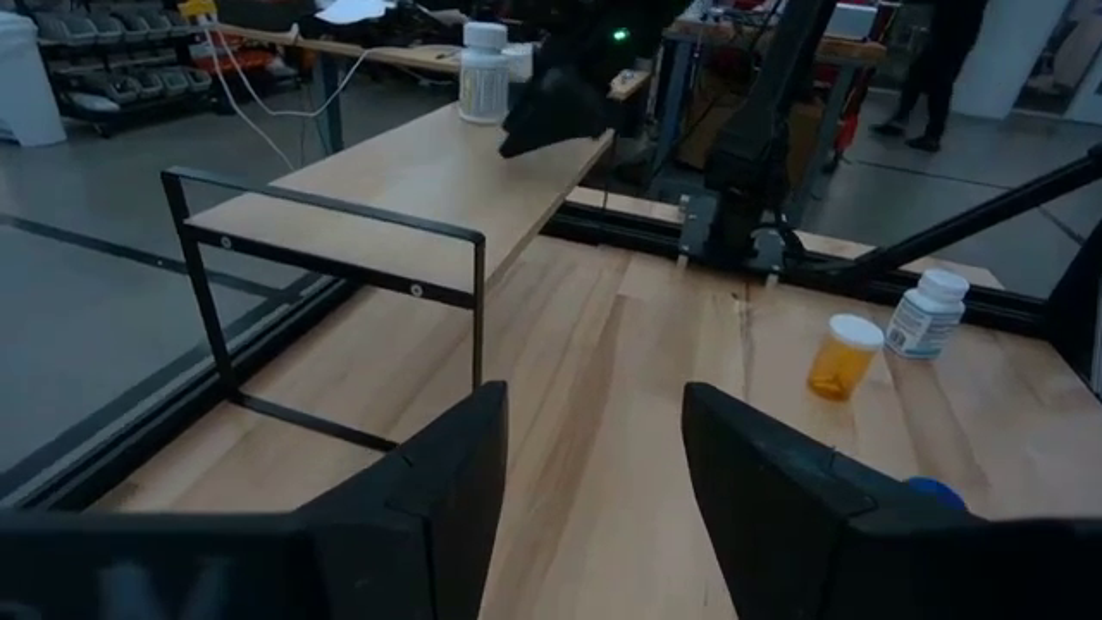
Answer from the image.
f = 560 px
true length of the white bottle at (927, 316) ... 0.089 m
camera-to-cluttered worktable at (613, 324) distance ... 0.563 m
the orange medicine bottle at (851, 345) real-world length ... 0.076 m
